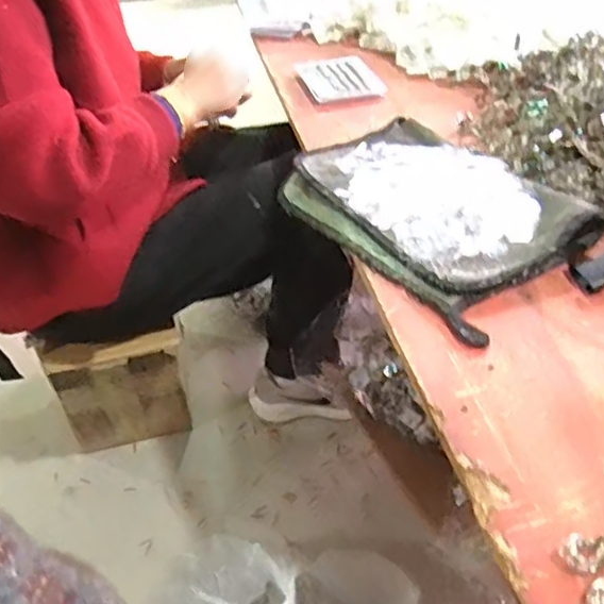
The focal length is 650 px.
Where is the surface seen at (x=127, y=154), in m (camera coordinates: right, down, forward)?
(-0.196, -0.165, 0.742)

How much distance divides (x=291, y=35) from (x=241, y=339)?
605 millimetres

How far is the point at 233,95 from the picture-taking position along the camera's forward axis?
0.854 meters

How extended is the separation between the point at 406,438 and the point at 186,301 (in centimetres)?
36.1

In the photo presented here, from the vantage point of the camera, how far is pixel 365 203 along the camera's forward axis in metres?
0.628

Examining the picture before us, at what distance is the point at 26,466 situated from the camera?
3.714ft

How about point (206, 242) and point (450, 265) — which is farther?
point (206, 242)

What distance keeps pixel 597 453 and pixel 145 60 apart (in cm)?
87.3

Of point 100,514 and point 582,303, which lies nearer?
point 582,303

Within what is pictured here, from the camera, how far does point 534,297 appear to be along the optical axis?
1.683 ft

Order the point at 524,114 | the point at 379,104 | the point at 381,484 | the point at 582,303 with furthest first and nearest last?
the point at 381,484 → the point at 379,104 → the point at 524,114 → the point at 582,303

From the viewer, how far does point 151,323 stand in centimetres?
92.2

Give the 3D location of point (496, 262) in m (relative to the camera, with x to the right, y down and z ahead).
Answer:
(0.160, -0.033, 0.531)

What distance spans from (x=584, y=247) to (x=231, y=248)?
486 mm

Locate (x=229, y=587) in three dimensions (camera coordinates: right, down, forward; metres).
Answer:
(-0.073, 0.286, 0.642)

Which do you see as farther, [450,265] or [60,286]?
[60,286]

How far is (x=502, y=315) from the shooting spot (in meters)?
0.495

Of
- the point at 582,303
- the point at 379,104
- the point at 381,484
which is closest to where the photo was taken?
the point at 582,303

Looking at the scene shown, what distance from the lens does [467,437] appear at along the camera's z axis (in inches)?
15.90

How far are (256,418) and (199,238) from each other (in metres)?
0.367

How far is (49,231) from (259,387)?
1.590 ft

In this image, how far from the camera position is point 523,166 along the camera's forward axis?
0.660m

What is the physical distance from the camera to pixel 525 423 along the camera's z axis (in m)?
0.411
